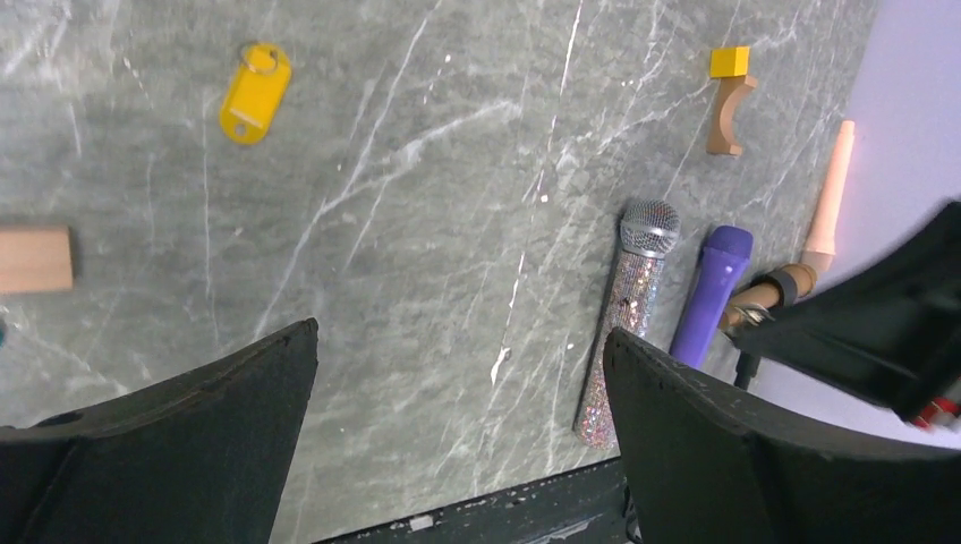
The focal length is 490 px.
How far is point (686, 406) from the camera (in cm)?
8.9
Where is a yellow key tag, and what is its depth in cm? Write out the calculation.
Pixel: (252, 101)
Edges: (238, 143), (272, 44)
Size in the image = √((272 - 238)² + (143 - 44)²) = 105 px
Physical size ≈ 5.0 cm
Depth = focal length × physical size / size in the image = 490 × 5.0 / 105 = 23.3 cm
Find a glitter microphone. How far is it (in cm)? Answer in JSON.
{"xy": [652, 221], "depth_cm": 40.6}
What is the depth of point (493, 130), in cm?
33.1
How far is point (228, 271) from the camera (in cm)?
24.9
